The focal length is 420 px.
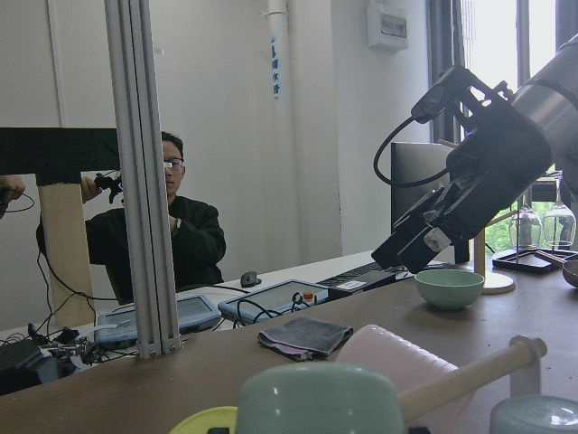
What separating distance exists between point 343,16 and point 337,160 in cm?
85.3

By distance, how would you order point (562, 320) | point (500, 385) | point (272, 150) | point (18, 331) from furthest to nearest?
point (272, 150), point (18, 331), point (562, 320), point (500, 385)

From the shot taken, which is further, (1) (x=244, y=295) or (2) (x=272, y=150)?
(2) (x=272, y=150)

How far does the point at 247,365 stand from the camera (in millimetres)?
639

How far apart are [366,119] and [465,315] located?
2042 millimetres

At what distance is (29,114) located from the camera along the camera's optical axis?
221.2cm

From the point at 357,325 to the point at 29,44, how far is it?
2.335 m

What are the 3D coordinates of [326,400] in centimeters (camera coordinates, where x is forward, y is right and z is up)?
(13.5, 1.2, -5.8)

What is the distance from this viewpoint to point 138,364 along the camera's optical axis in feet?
2.170

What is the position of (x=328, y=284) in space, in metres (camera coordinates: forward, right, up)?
(1.351, 0.125, -0.209)

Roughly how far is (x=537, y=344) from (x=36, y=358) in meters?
0.723

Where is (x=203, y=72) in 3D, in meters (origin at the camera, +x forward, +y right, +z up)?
(2.683, -0.548, 0.936)

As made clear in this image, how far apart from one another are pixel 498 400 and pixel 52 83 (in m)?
2.514

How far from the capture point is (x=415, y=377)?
27.8 centimetres

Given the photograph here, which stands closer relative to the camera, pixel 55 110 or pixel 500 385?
pixel 500 385

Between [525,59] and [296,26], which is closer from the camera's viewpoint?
[525,59]

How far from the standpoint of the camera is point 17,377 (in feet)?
2.099

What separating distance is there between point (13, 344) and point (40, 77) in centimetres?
197.3

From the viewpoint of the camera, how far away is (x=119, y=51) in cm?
64.0

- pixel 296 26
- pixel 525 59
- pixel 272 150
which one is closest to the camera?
pixel 525 59

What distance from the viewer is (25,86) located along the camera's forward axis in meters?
2.195

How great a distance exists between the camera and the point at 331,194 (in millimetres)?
2573

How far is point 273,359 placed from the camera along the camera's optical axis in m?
0.659
